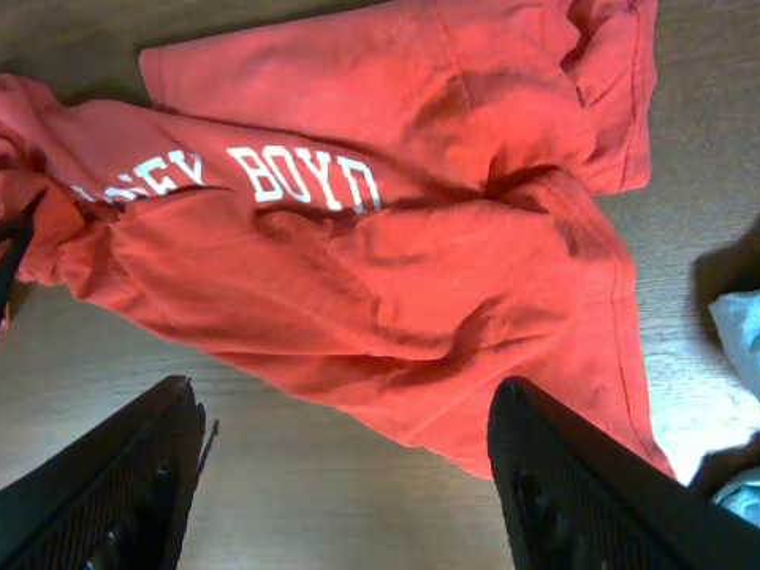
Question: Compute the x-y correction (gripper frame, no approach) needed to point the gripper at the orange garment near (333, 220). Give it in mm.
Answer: left: 8 / down: 28

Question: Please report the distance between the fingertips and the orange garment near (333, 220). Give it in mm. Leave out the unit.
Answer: 243

